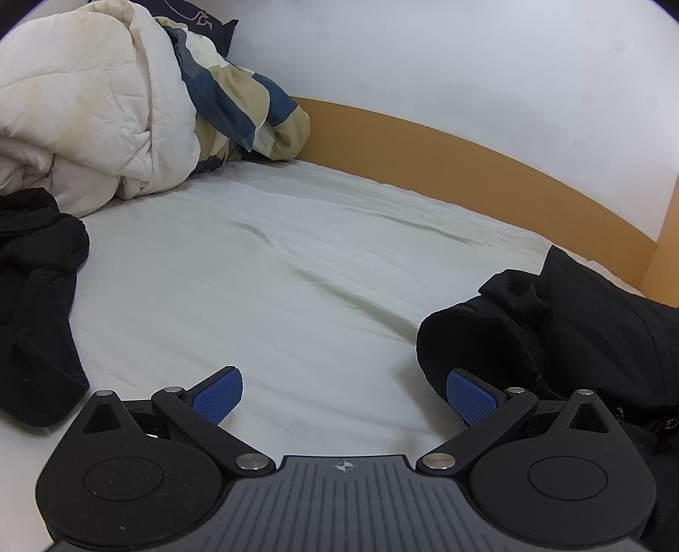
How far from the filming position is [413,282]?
0.374 m

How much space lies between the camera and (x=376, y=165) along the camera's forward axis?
973mm

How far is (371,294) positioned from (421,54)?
923 millimetres

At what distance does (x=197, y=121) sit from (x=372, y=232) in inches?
15.52

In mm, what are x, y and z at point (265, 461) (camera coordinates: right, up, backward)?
(-18, -37, -61)

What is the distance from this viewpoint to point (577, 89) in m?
0.699

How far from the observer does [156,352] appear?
0.190 metres

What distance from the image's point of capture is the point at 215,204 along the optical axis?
469 millimetres

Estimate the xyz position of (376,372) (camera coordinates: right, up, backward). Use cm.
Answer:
(2.2, -5.9, -22.8)

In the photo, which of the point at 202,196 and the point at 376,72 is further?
the point at 376,72

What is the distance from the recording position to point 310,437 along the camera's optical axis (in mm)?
166

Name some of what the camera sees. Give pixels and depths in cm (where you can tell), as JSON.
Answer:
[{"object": "white duvet", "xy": [93, 111]}, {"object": "white sheet", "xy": [276, 272], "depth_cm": 32.5}, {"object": "blue-and-beige patterned cover", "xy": [242, 111], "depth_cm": 50.9}, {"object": "crumpled black garment", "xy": [586, 331]}]

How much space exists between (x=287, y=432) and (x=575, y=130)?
47.56 inches

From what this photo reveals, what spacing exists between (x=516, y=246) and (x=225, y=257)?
2.285 feet

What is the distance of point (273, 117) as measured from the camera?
2.490ft

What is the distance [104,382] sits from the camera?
0.152 m

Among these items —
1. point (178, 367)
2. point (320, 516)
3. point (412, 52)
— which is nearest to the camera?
point (320, 516)

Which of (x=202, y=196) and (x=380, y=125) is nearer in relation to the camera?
(x=202, y=196)
